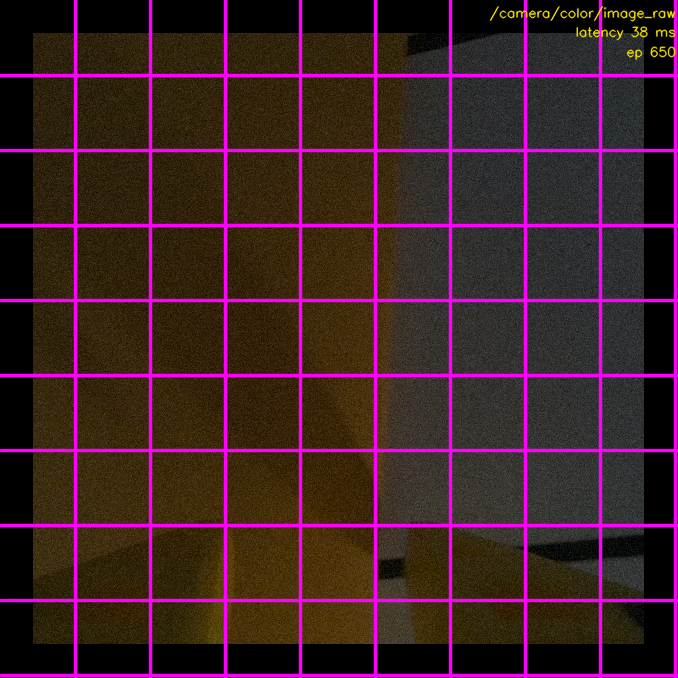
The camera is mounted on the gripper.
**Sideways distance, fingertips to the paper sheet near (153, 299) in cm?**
3.4 centimetres to the left.

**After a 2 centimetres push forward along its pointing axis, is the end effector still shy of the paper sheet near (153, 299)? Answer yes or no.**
Yes.

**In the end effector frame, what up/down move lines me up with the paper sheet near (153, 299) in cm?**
3.4 centimetres up.

